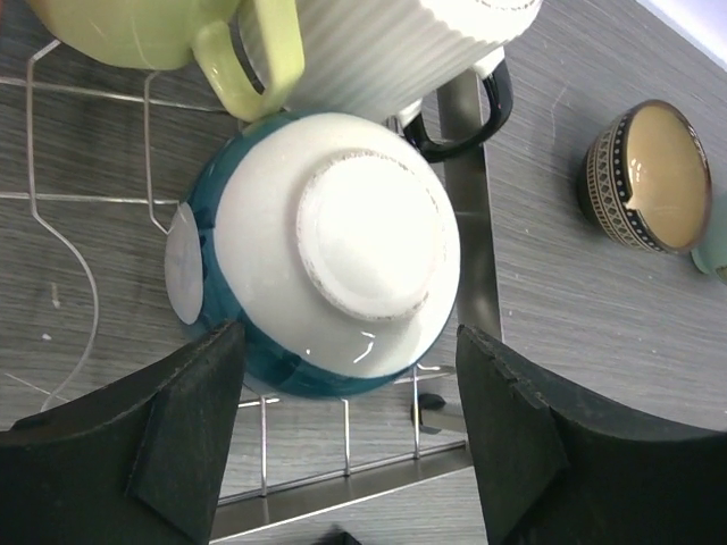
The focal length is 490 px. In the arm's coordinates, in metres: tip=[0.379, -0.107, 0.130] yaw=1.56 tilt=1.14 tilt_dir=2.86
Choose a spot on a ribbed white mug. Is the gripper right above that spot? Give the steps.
Ribbed white mug: at (389, 48)
Where the gripper would land: (349, 334)
Gap right in the picture ≈ 0.008 m
Gap up in the picture ≈ 0.093 m
Picture right, in the arm's axes = (cos(yaw), sin(yaw)) = (cos(1.56), sin(1.56)) = (0.011, 1.000)
Picture up, in the arm's axes = (-sin(yaw), cos(yaw)) = (-1.000, 0.011)
Move = gap right * picture right + gap up * picture up = 0.008 * (0.011, 1.000) + 0.093 * (-1.000, 0.011) = (-0.093, 0.009) m
Target = tip + move = (0.379, -0.107) + (-0.093, 0.009) = (0.286, -0.098) m
Distance to move = sqrt((-0.093)^2 + 0.009^2) = 0.093 m
Lined up (within 0.02 m)? 0.093 >= 0.02, so no
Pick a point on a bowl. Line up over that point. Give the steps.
Bowl: at (643, 187)
Where the gripper would land: (349, 334)
Gap right in the picture ≈ 0.253 m
Gap up in the picture ≈ 0.112 m
Picture right, in the arm's axes = (cos(yaw), sin(yaw)) = (cos(1.56), sin(1.56)) = (0.011, 1.000)
Picture up, in the arm's axes = (-sin(yaw), cos(yaw)) = (-1.000, 0.011)
Move = gap right * picture right + gap up * picture up = 0.253 * (0.011, 1.000) + 0.112 * (-1.000, 0.011) = (-0.109, 0.254) m
Target = tip + move = (0.379, -0.107) + (-0.109, 0.254) = (0.270, 0.147) m
Distance to move = sqrt((-0.109)^2 + 0.254^2) = 0.276 m
Lined up to begin with (within 0.02 m)? 0.276 >= 0.02, so no
